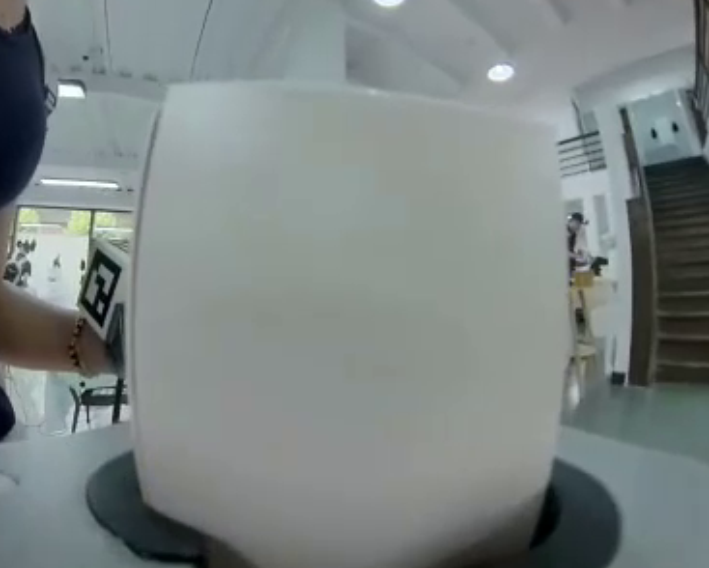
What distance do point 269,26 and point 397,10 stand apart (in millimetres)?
4846

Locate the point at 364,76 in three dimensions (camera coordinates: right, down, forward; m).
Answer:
(0.279, -5.414, 6.499)

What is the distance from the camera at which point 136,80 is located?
180.5 cm

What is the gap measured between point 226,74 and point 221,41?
39.8 cm

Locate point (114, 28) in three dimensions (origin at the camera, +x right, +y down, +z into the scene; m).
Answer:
(-1.767, -1.837, 1.268)

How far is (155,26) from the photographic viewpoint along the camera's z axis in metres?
1.368

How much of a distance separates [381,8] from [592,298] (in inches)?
245.62

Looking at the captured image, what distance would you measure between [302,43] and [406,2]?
534.2cm

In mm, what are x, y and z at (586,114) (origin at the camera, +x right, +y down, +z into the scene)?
(5457, -3804, 5063)

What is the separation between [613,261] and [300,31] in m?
2.655

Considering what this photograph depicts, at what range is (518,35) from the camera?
4.781 m

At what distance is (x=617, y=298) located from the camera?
176.0cm

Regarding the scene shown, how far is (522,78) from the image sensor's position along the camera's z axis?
219.78 inches

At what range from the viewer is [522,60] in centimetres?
543.7

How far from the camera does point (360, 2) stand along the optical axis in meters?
4.173

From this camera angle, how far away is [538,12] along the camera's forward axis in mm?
4047

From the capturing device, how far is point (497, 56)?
18.178ft

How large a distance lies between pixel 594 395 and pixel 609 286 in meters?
0.796
